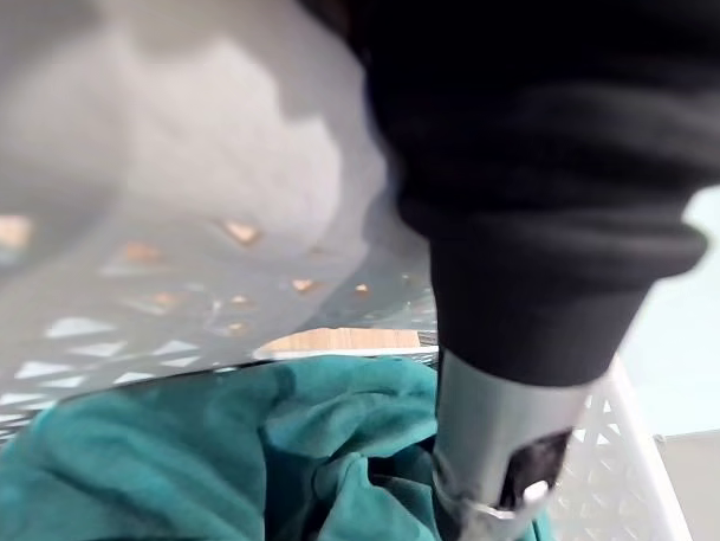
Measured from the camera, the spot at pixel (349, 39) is 5 centimetres away.
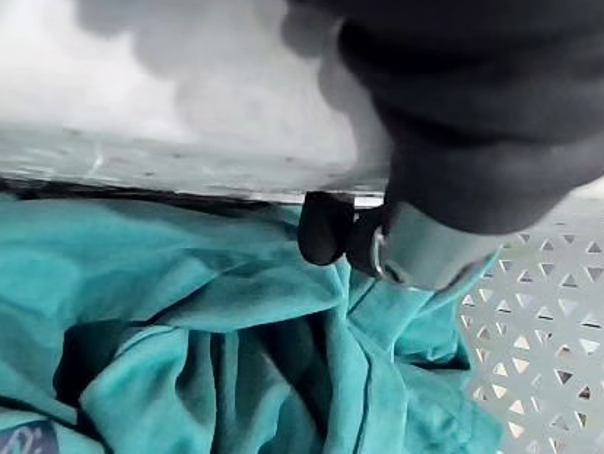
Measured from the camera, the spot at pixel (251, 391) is 14 centimetres away.
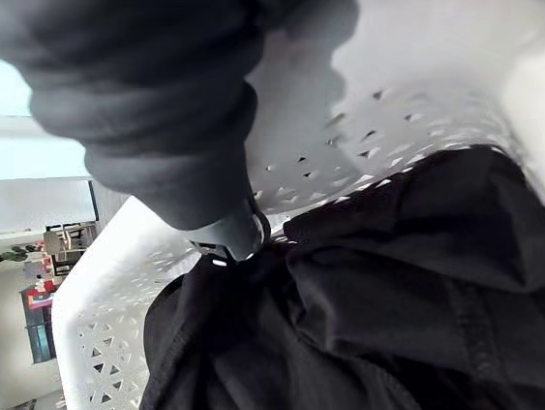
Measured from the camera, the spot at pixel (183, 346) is 11 centimetres away.
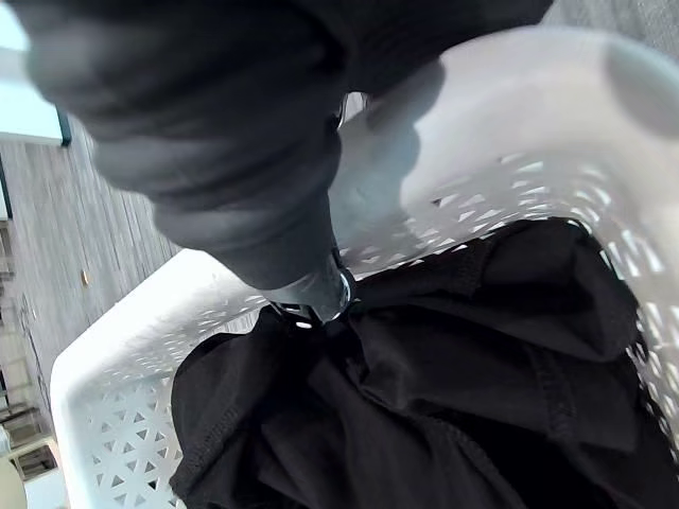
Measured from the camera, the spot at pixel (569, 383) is 9 centimetres away.
